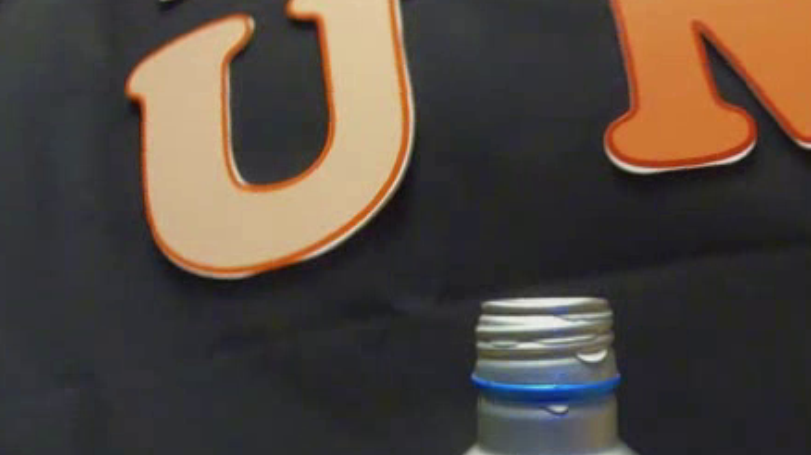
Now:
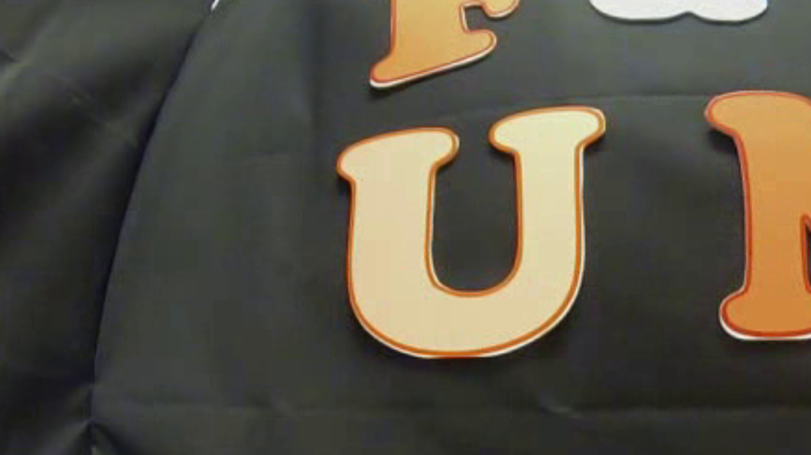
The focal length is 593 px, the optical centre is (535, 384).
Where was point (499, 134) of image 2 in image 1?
[297, 2]
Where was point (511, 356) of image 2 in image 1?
[344, 248]
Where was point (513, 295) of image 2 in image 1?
[332, 173]
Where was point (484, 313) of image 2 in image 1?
[301, 204]
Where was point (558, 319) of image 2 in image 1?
[392, 188]
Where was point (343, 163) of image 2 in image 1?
[132, 84]
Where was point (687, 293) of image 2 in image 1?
[556, 131]
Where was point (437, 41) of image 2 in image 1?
out of view
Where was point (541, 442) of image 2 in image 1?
[402, 356]
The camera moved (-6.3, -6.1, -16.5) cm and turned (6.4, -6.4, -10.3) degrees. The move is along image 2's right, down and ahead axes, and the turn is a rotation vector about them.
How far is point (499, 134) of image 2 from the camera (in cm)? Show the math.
In image 1: (297, 2)
Lens distortion: too large to triangulate
Estimated depth ~ 68.4 cm
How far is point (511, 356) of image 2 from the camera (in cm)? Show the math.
In image 1: (344, 248)
Lens distortion: too large to triangulate
Estimated depth ~ 67.2 cm
